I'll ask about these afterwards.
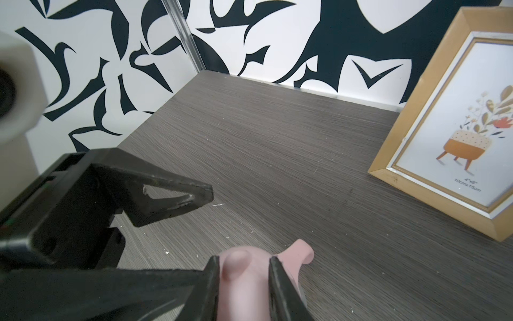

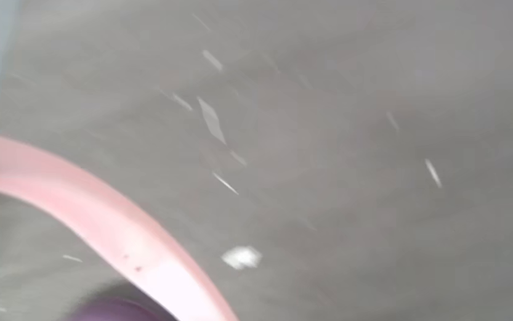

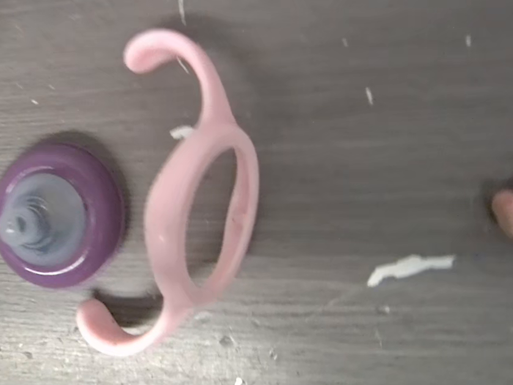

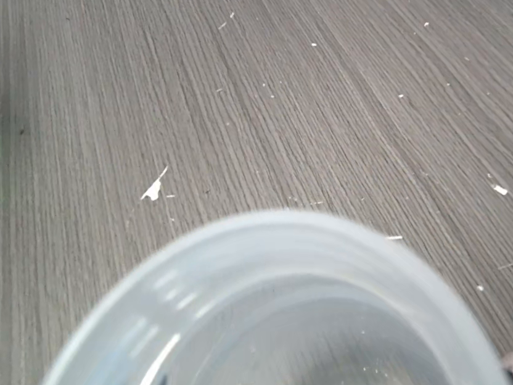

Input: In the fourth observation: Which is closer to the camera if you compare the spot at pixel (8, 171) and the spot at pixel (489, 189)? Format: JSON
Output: {"result": "spot at pixel (489, 189)"}
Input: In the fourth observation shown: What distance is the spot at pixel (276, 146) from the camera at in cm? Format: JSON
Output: {"result_cm": 22.7}
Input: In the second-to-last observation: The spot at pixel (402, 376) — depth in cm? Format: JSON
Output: {"result_cm": 20.6}
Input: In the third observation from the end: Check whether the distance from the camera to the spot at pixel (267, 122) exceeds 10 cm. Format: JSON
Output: {"result": true}
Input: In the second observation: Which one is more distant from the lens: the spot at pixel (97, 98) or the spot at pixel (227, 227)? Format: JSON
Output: {"result": "spot at pixel (97, 98)"}
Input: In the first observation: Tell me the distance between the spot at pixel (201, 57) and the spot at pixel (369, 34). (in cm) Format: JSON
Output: {"result_cm": 56.7}
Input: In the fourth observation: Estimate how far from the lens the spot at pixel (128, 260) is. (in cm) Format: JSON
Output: {"result_cm": 22.0}
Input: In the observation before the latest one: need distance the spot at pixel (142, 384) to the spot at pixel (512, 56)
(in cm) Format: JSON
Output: {"result_cm": 20.9}
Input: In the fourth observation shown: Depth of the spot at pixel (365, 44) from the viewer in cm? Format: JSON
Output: {"result_cm": 24.5}
